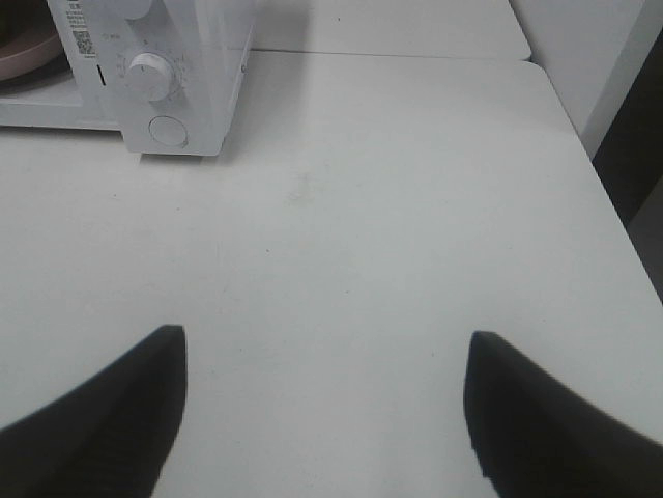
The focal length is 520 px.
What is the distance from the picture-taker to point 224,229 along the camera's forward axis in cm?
47.7

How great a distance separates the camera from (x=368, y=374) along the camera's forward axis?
0.38 m

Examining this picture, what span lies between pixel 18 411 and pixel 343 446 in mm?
224

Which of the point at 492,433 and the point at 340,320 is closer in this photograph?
the point at 492,433

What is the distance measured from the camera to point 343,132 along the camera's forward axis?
582 mm

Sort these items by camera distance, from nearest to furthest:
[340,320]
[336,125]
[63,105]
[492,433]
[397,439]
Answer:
[492,433] → [397,439] → [340,320] → [63,105] → [336,125]

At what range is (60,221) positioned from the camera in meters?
0.48

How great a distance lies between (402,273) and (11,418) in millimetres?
307

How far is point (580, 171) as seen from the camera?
1.794 ft

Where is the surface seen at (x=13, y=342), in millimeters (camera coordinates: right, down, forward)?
(-240, 85, 394)

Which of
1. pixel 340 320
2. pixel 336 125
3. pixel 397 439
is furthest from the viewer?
pixel 336 125

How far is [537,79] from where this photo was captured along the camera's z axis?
26.17 inches

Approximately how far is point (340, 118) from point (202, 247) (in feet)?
0.77

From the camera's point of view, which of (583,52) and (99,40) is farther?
(583,52)

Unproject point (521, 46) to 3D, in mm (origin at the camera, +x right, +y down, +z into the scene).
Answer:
(261, -254, 720)

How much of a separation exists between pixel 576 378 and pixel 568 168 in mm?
250

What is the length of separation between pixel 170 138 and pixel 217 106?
5.7 centimetres

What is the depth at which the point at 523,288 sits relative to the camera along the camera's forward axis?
1.442 feet

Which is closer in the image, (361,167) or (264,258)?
(264,258)

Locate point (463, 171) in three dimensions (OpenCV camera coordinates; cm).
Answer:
(13.7, -6.1, 54.1)

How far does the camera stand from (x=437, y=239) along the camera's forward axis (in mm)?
475

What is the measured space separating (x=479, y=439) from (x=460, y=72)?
0.63 meters

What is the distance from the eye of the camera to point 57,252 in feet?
1.49
